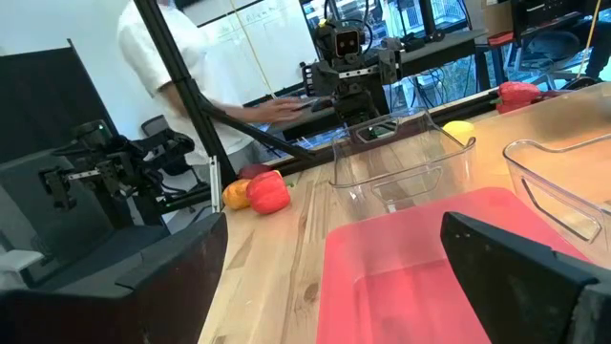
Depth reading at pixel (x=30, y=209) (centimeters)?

From the look of it, pixel (x=30, y=209) is 162.3 cm from the camera.

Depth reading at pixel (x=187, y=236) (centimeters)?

From the look of it, pixel (x=187, y=236) is 8.6 cm from the camera.

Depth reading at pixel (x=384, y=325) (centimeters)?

From the look of it, pixel (x=384, y=325) is 28.8 cm from the camera.

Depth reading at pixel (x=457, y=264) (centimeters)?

From the look of it, pixel (x=457, y=264) is 9.8 cm from the camera.

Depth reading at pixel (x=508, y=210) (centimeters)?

From the look of it, pixel (x=508, y=210) is 28.7 cm from the camera.

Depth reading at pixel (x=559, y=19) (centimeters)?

From the look of it, pixel (x=559, y=19) is 199.5 cm from the camera.

